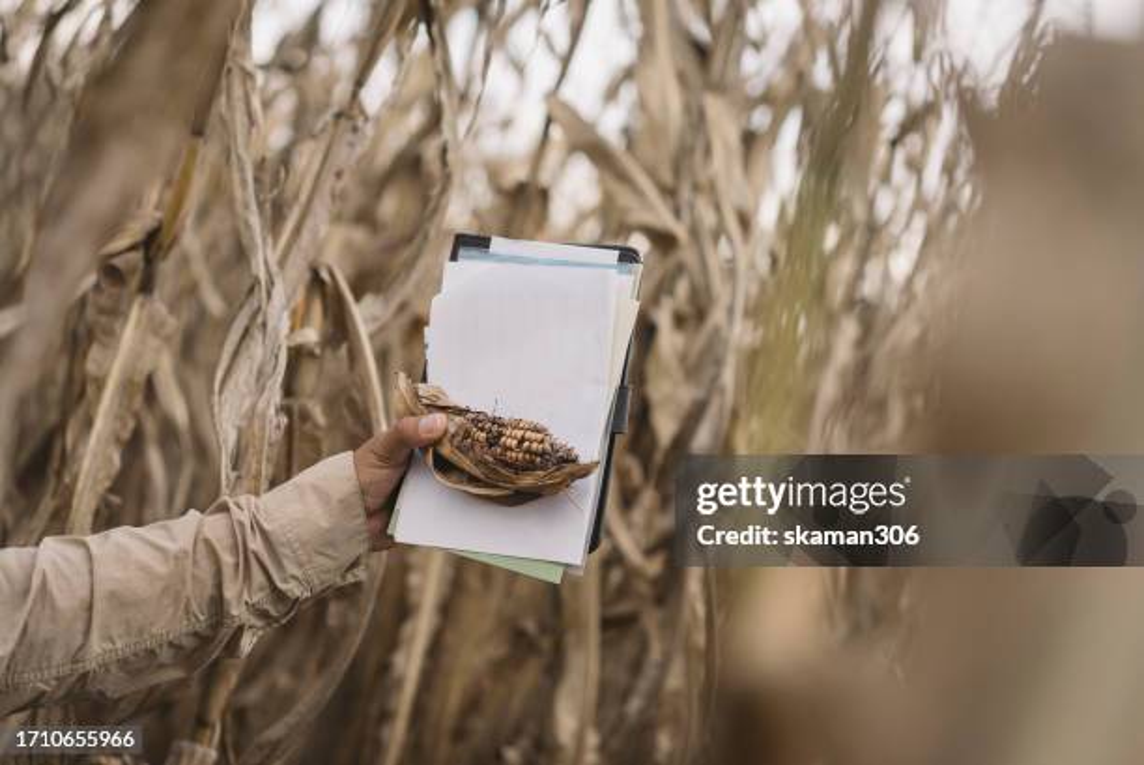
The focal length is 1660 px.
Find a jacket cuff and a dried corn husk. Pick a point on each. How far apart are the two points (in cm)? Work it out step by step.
Jacket cuff: pixel (322, 522), depth ≈ 156.5 cm
Dried corn husk: pixel (490, 449), depth ≈ 152.7 cm
Gap in the image plane ≈ 17.6 cm
Depth gap = 156.5 - 152.7 = 3.8 cm
Distance = sqrt(gap in the image plane^2 + depth gap^2) = sqrt(17.6^2 + 3.8^2) = 18.0 cm
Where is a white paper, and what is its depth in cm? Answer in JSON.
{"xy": [520, 378], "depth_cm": 156.8}
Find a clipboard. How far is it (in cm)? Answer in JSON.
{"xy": [621, 388], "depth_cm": 155.6}
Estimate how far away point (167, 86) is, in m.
1.952
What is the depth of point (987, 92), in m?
2.024
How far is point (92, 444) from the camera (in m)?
1.885
